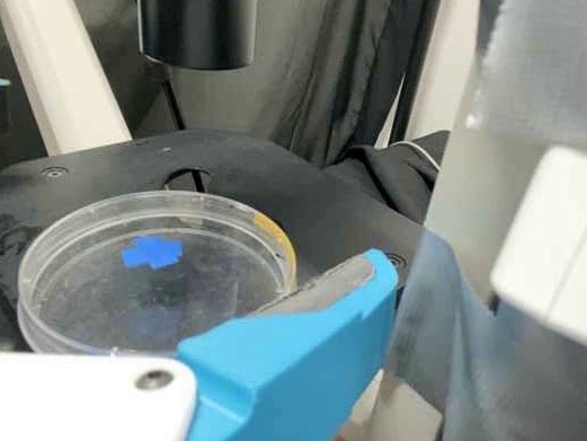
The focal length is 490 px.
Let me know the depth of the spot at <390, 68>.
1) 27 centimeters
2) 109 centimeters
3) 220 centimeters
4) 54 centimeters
2) 109 centimeters
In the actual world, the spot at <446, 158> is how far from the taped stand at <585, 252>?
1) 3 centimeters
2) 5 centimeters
2) 5 centimeters
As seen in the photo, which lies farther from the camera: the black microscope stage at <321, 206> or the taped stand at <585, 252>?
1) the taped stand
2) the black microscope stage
2) the black microscope stage
